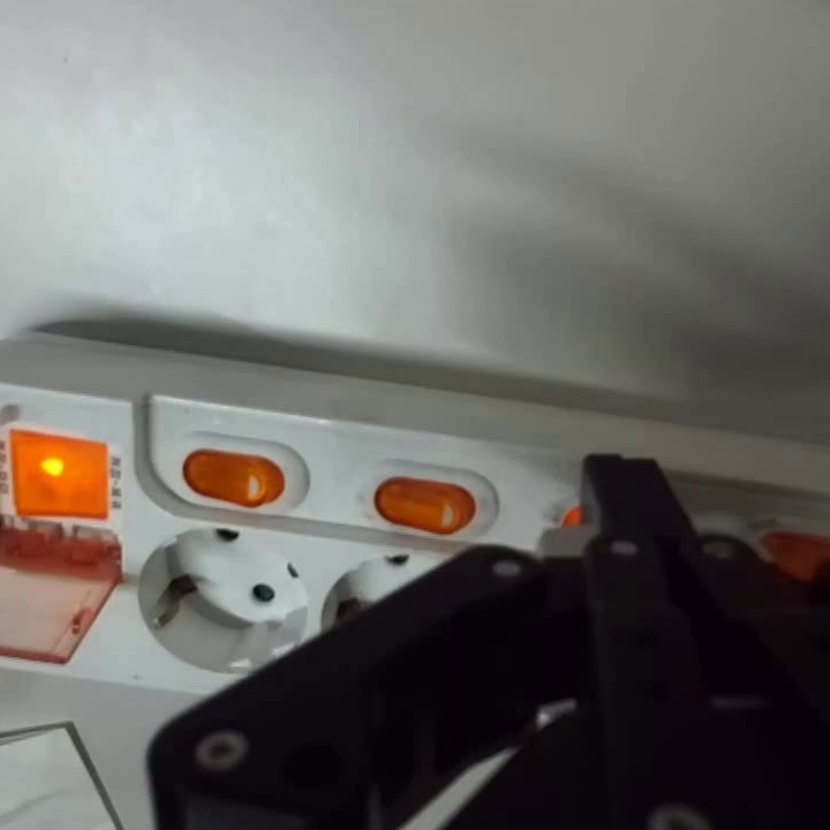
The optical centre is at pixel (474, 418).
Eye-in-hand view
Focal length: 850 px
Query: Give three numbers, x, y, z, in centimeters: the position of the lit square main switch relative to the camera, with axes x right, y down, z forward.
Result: (-9.1, 1.3, 18.7)
